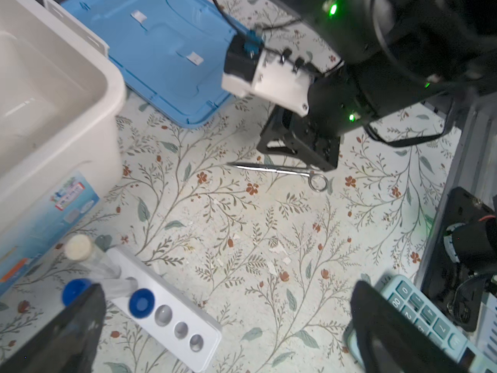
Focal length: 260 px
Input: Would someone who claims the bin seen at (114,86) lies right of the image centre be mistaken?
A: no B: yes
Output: B
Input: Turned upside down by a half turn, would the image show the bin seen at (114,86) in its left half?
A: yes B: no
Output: B
